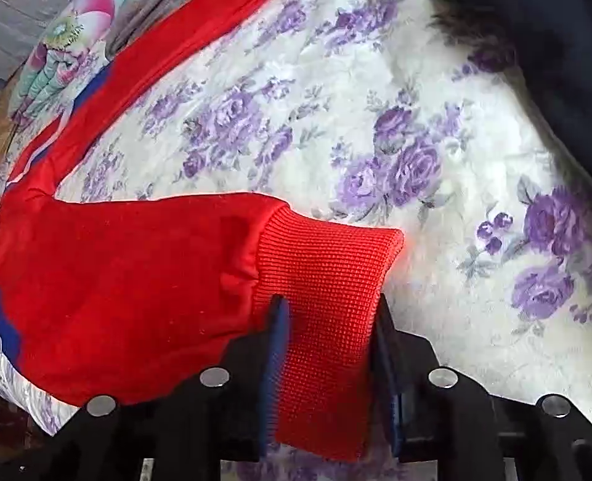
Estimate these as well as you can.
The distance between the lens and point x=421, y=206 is 11 cm.
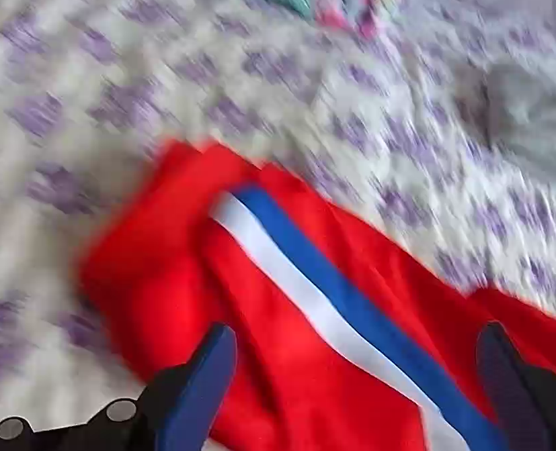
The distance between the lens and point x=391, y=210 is 32 cm.
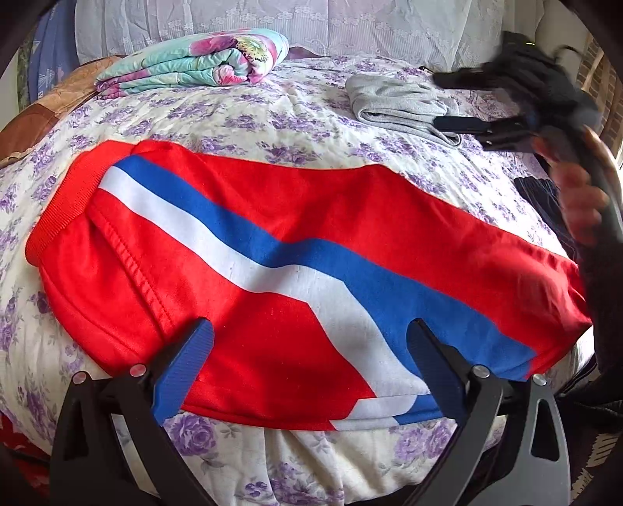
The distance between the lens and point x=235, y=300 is 12 cm.
